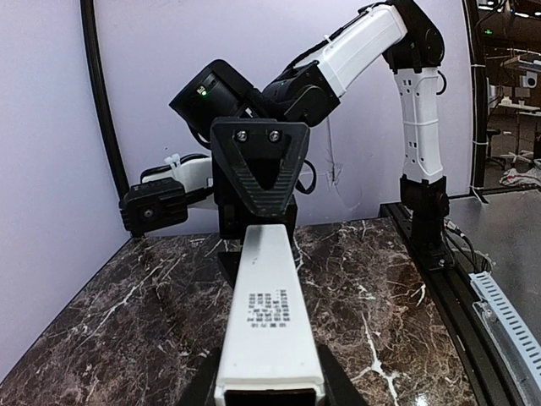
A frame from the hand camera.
Query: For this image, determine the depth of the point at <240, 393>.
[A] 0.104 m
[B] 0.173 m
[C] 0.063 m
[D] 0.286 m
Result: C
Query: How far back from the lens is the point at <307, 105>?
[A] 0.115 m
[B] 0.180 m
[C] 0.282 m
Result: C
Query: Is the point at <210, 38> or is the point at <356, 183> the farther one from the camera?
[A] the point at <356, 183>
[B] the point at <210, 38>
Result: A
